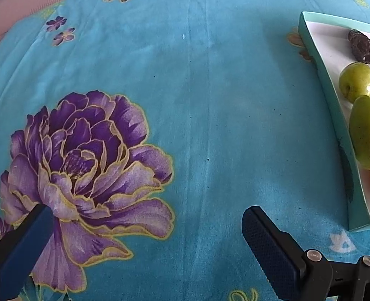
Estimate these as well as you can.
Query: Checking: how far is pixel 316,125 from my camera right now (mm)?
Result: 174 mm
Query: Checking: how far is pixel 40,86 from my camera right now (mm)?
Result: 228 mm
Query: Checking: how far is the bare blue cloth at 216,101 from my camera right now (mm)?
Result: 194 mm
